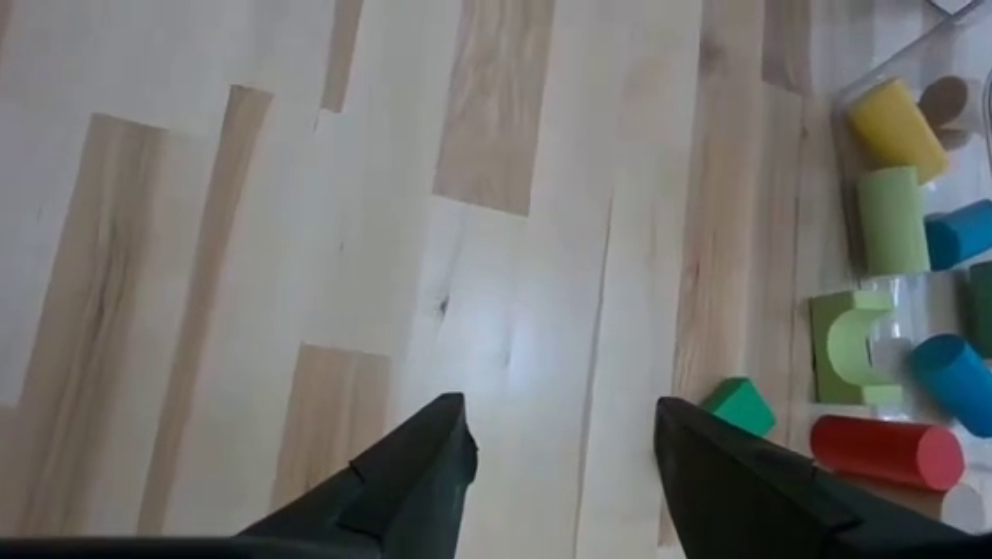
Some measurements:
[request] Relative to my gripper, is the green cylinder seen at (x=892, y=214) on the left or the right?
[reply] Right.
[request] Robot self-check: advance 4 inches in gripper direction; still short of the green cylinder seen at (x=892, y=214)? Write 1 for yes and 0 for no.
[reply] 1
